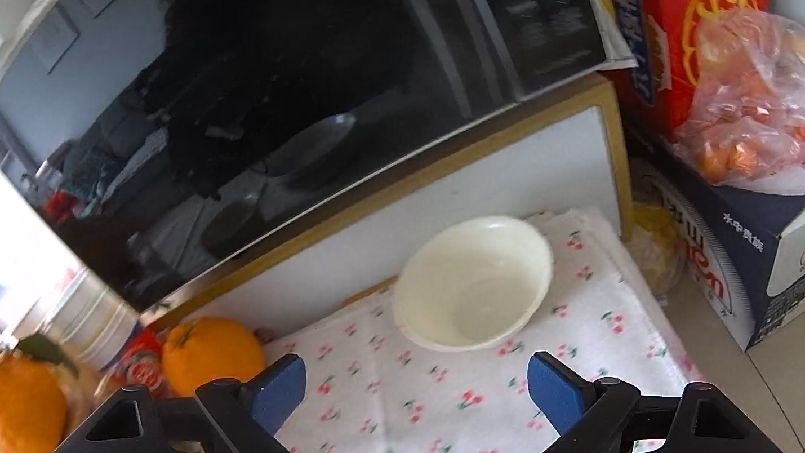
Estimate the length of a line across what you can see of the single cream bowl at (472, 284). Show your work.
Physical size ≈ 11.7 cm
Opposite edges: (399, 327), (548, 242)
Size in the image = √((548 − 399)² + (327 − 242)²) = 172 px
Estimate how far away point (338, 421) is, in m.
0.30
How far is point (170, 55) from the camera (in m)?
0.20
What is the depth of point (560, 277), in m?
0.30
